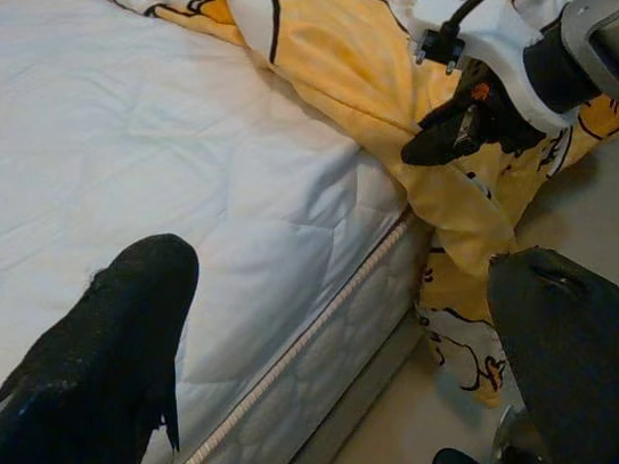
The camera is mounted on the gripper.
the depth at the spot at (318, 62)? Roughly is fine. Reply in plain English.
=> The camera is 36 cm from the spot at (318, 62).
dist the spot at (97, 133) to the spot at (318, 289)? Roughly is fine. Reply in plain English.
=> Looks like 22 cm.
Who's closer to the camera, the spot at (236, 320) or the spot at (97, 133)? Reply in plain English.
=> The spot at (236, 320), by the look of it.
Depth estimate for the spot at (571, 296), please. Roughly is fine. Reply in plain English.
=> About 8 cm from the camera.
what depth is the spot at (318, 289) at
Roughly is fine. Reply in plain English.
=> About 37 cm.
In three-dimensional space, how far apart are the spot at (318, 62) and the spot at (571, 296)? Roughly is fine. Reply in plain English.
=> Roughly 32 cm in a straight line.
